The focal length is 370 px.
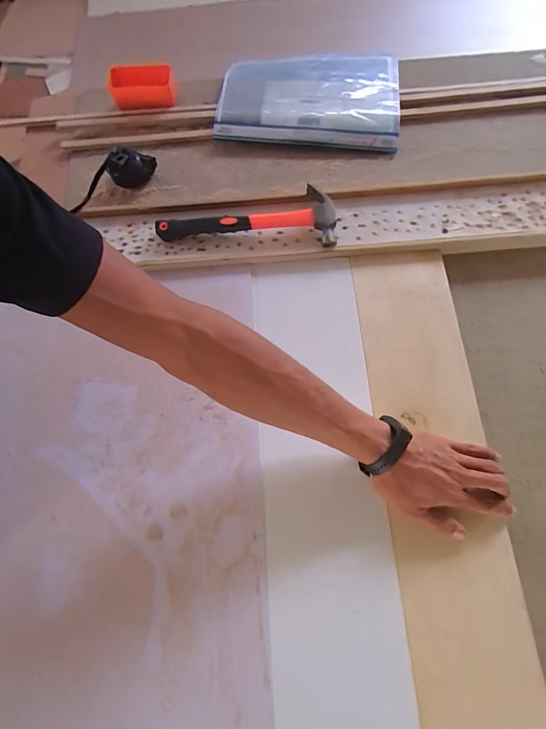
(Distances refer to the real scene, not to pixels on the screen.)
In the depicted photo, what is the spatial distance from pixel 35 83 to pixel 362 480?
2.34m

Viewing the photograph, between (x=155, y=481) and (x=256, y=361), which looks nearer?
(x=256, y=361)

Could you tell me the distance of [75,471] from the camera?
0.45m

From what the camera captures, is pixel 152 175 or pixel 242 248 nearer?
pixel 242 248

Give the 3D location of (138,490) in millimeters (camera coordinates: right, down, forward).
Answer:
(-165, 154, 448)

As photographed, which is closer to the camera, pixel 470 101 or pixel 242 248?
pixel 242 248

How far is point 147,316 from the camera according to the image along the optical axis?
0.953 feet

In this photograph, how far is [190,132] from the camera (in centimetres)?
64.2

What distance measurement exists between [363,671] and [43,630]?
350mm

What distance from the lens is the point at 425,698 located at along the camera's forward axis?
37.9 centimetres

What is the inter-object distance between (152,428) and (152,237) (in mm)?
294

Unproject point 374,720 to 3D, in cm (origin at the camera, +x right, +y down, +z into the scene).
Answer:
(9.9, 34.8, 35.9)

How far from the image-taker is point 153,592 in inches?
16.23

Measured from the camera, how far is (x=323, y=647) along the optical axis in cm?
38.5

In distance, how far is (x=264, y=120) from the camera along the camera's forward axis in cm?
63.1

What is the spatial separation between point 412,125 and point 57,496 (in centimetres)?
79.3

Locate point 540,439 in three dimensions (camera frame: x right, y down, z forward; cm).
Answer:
(34.5, 9.7, 47.3)

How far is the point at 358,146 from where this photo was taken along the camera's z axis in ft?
2.04

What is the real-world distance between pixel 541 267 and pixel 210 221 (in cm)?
49.6

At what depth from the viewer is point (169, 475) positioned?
0.45m

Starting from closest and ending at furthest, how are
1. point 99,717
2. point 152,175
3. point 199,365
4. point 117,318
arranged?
point 117,318 < point 199,365 < point 99,717 < point 152,175

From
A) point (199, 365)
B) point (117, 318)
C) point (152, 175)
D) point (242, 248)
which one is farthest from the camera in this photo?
point (152, 175)

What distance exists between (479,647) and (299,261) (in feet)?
1.65
